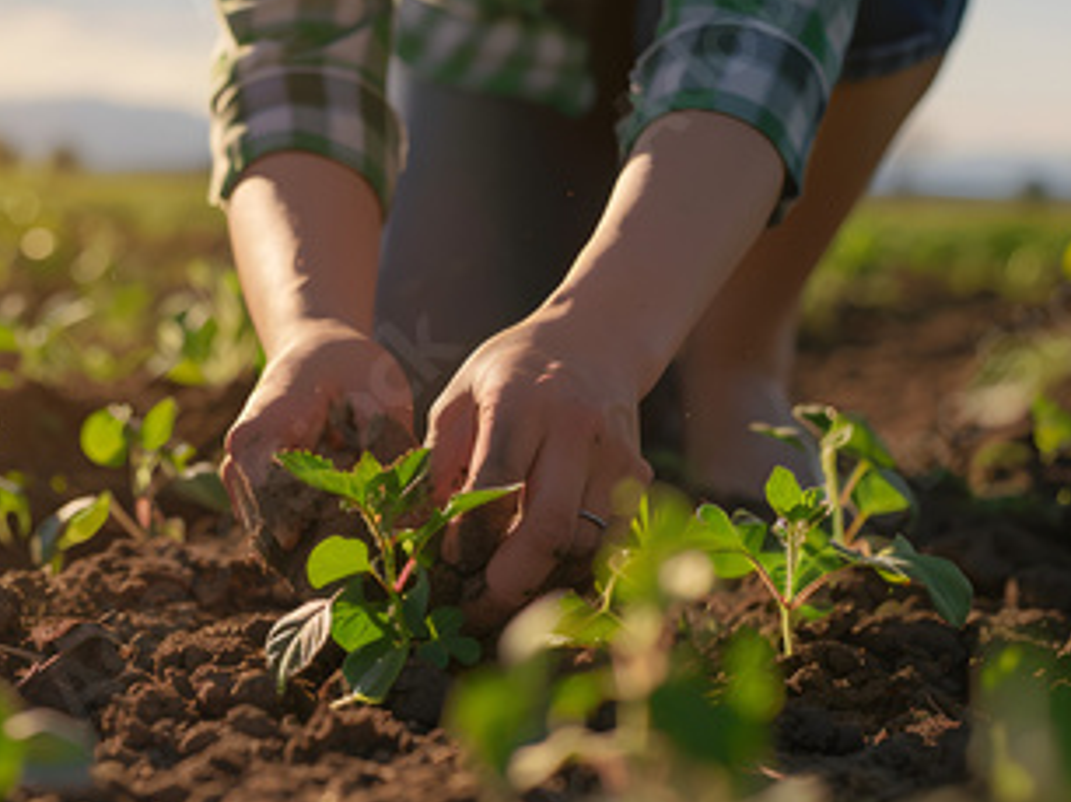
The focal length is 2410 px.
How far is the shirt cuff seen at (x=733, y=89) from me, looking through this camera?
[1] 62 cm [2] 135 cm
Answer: 2
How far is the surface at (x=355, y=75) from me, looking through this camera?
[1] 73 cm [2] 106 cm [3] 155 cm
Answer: 3
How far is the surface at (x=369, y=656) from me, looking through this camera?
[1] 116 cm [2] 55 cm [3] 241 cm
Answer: 1
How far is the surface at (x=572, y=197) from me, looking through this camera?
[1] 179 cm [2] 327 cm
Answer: 1
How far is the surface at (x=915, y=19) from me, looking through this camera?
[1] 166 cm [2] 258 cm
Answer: 1
